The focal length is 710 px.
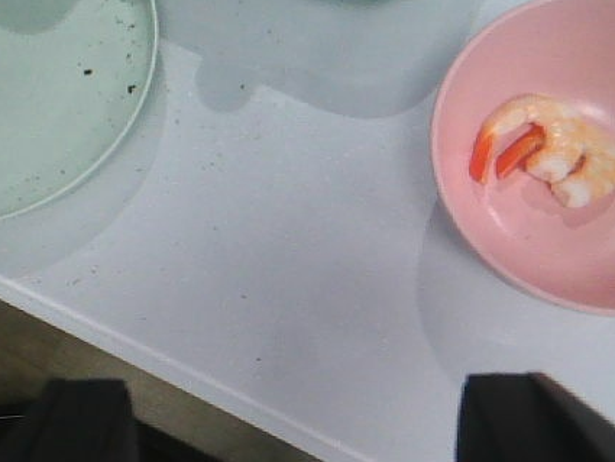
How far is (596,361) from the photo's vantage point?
12.68 inches

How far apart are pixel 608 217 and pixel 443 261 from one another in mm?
75

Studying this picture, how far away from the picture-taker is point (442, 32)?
14.35 inches

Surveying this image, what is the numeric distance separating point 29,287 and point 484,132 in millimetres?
225

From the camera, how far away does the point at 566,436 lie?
0.308 feet

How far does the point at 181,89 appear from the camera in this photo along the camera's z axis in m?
0.359

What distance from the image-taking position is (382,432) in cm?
31.5

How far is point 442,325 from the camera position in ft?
1.073

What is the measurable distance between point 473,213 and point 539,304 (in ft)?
0.175

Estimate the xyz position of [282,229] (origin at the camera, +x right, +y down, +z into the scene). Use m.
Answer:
(-0.012, -0.001, 0.340)

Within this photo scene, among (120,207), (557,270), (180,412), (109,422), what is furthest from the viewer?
(180,412)

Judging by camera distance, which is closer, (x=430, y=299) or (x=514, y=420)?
(x=514, y=420)

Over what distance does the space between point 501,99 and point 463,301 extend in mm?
95

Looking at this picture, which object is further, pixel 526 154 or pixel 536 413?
pixel 526 154

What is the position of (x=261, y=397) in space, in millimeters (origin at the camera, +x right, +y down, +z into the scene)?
(-21, 75, 320)

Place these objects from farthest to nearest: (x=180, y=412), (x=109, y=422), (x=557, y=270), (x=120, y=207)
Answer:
(x=180, y=412) → (x=120, y=207) → (x=557, y=270) → (x=109, y=422)

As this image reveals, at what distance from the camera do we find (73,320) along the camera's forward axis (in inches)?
13.05

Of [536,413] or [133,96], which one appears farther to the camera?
[133,96]

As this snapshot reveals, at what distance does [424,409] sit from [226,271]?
4.30 inches

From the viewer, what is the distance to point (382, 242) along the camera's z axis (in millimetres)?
338

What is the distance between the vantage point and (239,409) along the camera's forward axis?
1.046ft

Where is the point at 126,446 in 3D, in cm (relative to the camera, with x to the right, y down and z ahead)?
(-2.7, 3.2, 10.5)
